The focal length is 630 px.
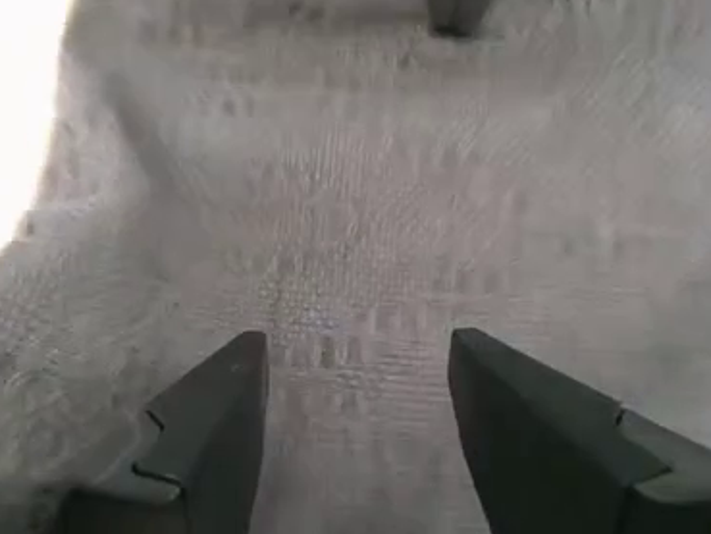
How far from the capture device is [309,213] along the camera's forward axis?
0.524ft

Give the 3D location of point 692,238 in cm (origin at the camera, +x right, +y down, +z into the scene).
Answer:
(8.7, -0.8, 16.8)

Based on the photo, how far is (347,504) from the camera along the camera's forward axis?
0.14 metres

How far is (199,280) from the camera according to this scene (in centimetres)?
15.5

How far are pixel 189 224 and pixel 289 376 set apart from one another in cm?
4.8

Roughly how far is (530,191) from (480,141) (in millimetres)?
19

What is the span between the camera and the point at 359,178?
164 mm

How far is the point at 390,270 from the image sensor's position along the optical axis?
0.16m

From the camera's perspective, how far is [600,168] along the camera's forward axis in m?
0.17

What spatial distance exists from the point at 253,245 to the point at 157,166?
3.5cm

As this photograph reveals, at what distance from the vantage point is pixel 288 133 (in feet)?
0.55

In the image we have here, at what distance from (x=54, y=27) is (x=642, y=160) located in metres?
0.17

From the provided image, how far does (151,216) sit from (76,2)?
0.238ft

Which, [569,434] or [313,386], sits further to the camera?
[313,386]

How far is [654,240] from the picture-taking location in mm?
166

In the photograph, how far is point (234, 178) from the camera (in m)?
0.16

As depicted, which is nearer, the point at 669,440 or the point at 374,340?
the point at 669,440

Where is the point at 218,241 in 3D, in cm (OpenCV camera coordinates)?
(-3.5, -0.6, 15.8)

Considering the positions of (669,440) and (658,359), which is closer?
(669,440)

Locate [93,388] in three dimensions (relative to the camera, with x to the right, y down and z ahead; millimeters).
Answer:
(-62, 29, 144)

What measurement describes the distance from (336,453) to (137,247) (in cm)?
7.2
